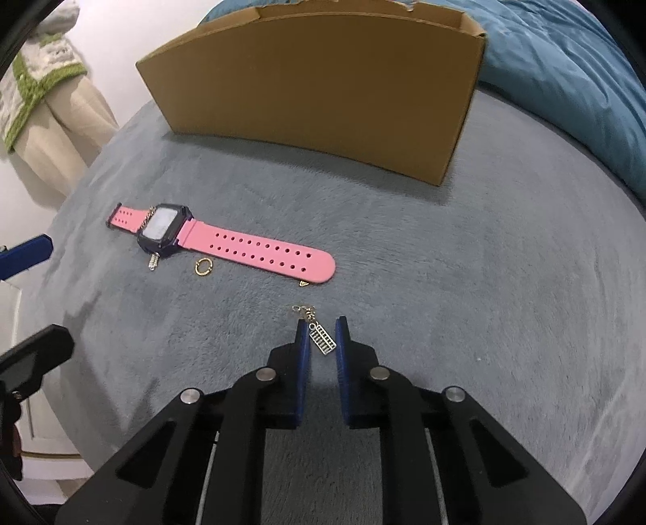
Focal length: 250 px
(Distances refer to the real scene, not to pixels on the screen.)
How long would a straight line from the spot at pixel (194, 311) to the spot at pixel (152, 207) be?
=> The distance is about 10.2 cm.
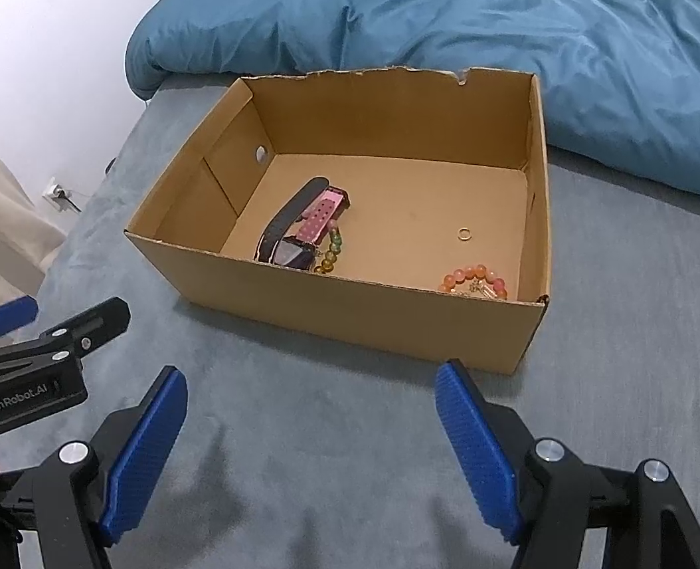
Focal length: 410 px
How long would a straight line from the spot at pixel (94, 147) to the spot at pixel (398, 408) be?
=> The distance is about 147.6 cm.
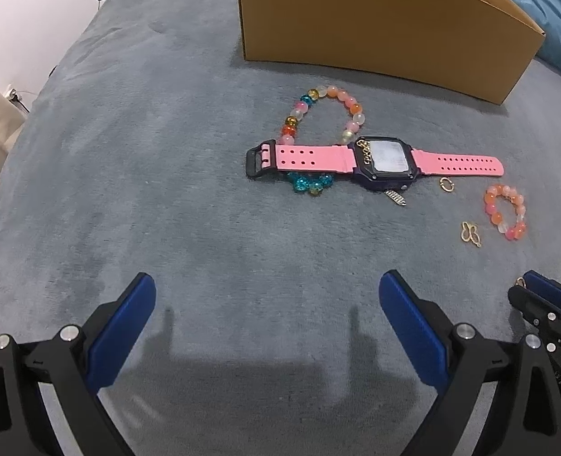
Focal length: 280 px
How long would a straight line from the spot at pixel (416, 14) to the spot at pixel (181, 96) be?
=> The distance is about 21.8 cm.
